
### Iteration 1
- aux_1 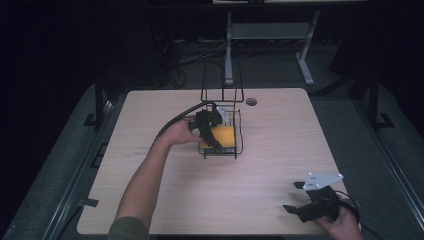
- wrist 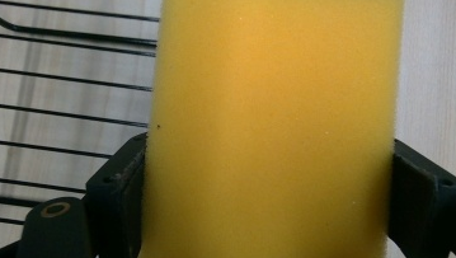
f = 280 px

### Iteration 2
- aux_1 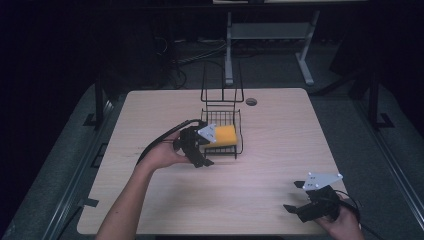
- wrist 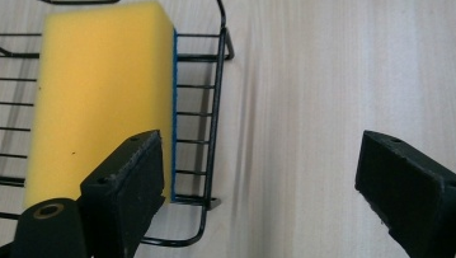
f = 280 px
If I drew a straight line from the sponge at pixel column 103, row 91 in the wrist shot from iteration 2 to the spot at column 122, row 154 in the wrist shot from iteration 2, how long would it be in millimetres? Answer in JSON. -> {"answer_mm": 83}
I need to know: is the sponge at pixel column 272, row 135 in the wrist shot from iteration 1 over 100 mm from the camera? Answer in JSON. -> {"answer": false}
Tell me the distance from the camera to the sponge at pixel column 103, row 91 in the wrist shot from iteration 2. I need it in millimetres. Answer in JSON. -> {"answer_mm": 150}
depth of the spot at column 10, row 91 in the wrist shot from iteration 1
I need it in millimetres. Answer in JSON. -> {"answer_mm": 170}
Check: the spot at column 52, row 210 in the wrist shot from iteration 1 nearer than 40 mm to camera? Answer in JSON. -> {"answer": false}
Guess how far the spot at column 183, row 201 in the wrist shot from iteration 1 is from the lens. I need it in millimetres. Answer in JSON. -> {"answer_mm": 72}
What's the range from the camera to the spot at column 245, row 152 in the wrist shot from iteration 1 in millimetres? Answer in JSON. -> {"answer_mm": 70}
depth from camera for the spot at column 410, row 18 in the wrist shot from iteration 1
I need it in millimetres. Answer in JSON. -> {"answer_mm": 171}
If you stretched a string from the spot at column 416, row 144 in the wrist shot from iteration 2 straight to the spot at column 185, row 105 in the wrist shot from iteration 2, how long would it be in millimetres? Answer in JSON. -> {"answer_mm": 161}
